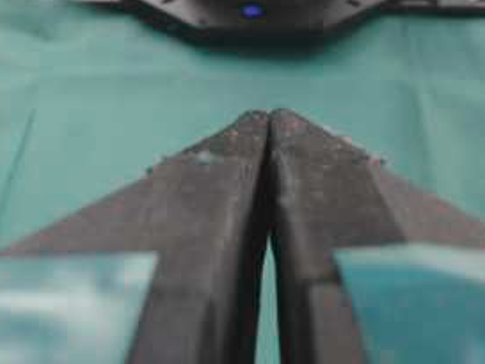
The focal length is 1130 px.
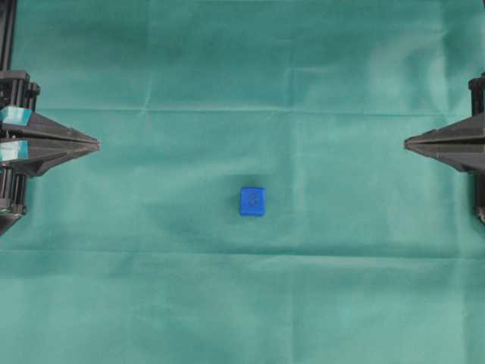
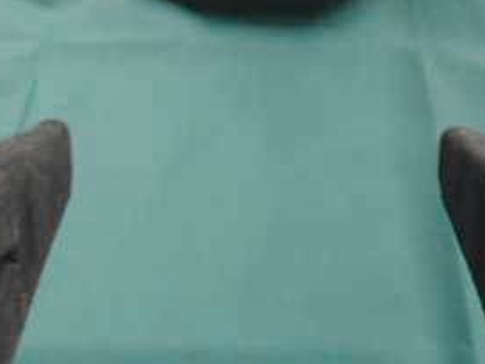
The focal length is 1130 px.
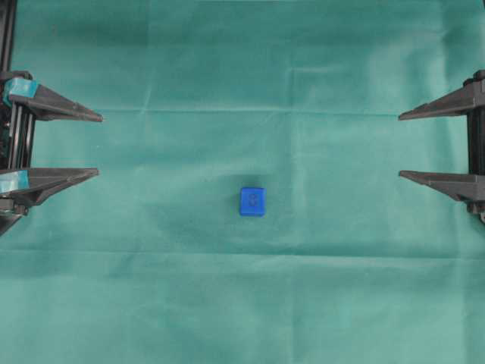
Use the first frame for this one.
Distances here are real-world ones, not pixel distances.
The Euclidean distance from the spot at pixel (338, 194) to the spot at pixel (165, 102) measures 56cm.
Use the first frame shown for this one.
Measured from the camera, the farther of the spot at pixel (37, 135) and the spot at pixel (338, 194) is the spot at pixel (37, 135).
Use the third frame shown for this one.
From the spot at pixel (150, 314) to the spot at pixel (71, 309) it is 4cm.
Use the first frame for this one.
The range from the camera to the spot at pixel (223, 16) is 73cm.
